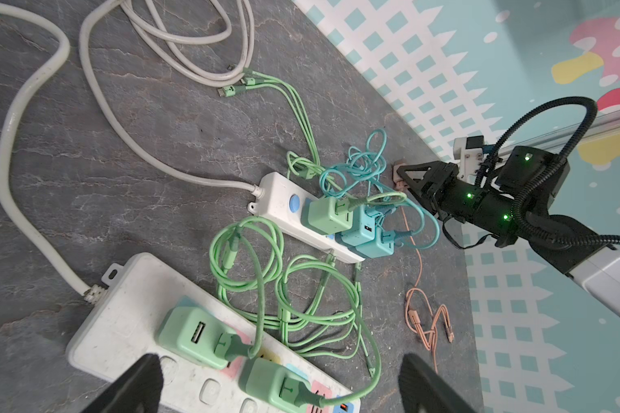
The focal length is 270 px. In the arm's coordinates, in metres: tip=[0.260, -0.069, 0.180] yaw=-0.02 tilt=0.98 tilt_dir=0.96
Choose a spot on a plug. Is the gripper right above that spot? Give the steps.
Plug: at (190, 334)
Where the gripper would land: (169, 343)
Offset right in the picture ≈ 0.010 m
Offset up in the picture ≈ 0.005 m
Picture right, in the arm's axes = (cos(yaw), sin(yaw)) = (cos(-0.02), sin(-0.02)) = (1.000, -0.020)
Picture up, in the arm's axes = (-sin(yaw), cos(yaw)) = (0.020, 1.000)
Move = offset right × picture right + offset up × picture up = 0.010 × (1.000, -0.020) + 0.005 × (0.020, 1.000) = (0.010, 0.005) m
New position = tip + move = (0.260, -0.069) + (0.010, 0.005) = (0.270, -0.064) m
Length of the move = √(0.010² + 0.005²) = 0.011 m
Lined up (within 0.02 m)? 0.011 < 0.02, so yes
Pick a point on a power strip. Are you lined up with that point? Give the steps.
Power strip: at (147, 287)
Where the gripper would land: (169, 343)
Offset right in the picture ≈ -0.007 m
Offset up in the picture ≈ 0.034 m
Picture right, in the arm's axes = (cos(yaw), sin(yaw)) = (cos(-0.02), sin(-0.02)) = (1.000, -0.020)
Picture up, in the arm's axes = (-sin(yaw), cos(yaw)) = (0.020, 1.000)
Move = offset right × picture right + offset up × picture up = -0.007 × (1.000, -0.020) + 0.034 × (0.020, 1.000) = (-0.006, 0.034) m
New position = tip + move = (0.260, -0.069) + (-0.006, 0.034) = (0.254, -0.035) m
Length of the move = √((-0.006)² + 0.034²) = 0.035 m
Lined up (within 0.02 m)? 0.035 ≥ 0.02, so no
